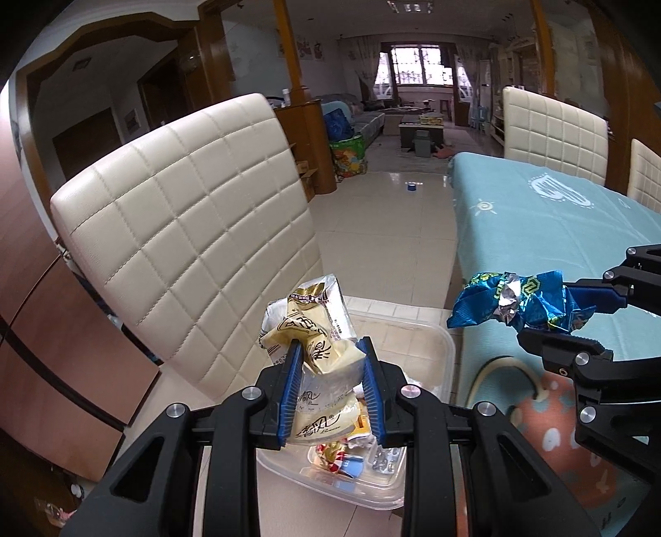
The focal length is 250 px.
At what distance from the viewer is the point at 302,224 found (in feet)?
1.617

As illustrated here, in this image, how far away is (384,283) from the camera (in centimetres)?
130.5

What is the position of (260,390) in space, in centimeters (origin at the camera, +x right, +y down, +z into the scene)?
(-2.3, 3.7, 7.7)

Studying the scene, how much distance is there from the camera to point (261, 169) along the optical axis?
378 mm

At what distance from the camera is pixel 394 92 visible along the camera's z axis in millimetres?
4308

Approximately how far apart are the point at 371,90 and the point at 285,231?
5766 millimetres

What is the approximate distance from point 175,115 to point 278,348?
11.585 ft

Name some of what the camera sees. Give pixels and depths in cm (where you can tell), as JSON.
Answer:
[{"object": "clear plastic bin", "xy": [429, 347]}, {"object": "yellow-and-white snack wrapper", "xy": [313, 334], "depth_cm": 11.0}, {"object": "cream quilted chair", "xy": [186, 231], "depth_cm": 28.6}]

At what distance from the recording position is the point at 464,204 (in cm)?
35.2

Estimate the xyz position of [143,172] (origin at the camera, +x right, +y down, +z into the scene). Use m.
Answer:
(-0.222, -0.128, 0.220)

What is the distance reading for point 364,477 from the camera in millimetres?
325

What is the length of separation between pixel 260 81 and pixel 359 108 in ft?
10.457

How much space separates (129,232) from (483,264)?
0.386 m

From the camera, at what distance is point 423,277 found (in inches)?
50.54

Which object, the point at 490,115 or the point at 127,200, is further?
the point at 490,115

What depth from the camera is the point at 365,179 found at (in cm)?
235.7

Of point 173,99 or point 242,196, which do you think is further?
point 173,99

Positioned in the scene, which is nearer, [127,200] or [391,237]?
[127,200]
